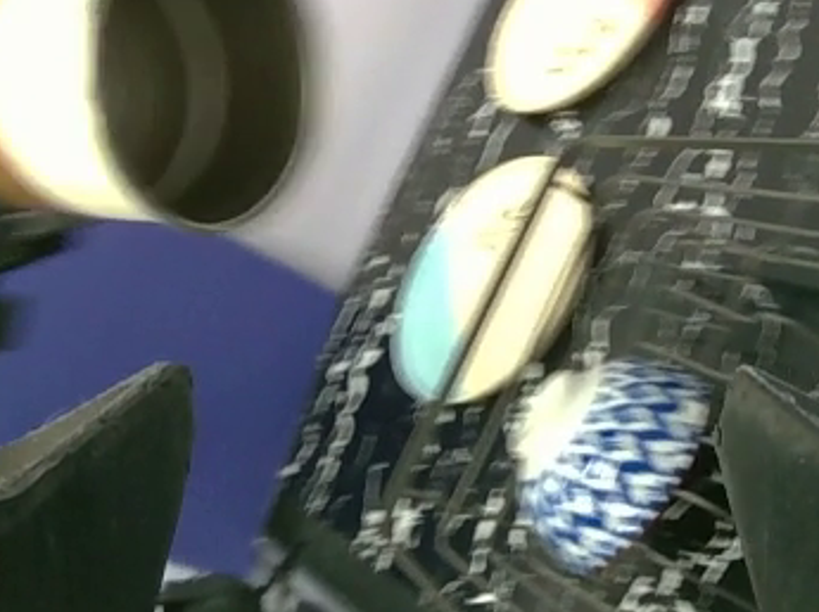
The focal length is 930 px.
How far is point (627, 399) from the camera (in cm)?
43.3
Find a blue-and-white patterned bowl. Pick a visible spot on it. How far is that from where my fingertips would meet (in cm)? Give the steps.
Where the fingertips would meet: pixel (446, 383), depth ~ 14.9 cm
Blue-and-white patterned bowl: pixel (608, 435), depth ~ 42.5 cm
Ahead = object depth - fingertip depth = 42.5 - 14.9 = 27.6 cm
Right of the fingertips ~ 7.1 cm
Down from the fingertips ~ 6.0 cm
Distance = sqrt(ahead**2 + right**2 + down**2) = sqrt(27.6**2 + 7.1**2 + 6.0**2) = 29.1 cm
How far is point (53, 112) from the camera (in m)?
0.198
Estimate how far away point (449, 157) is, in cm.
87.9
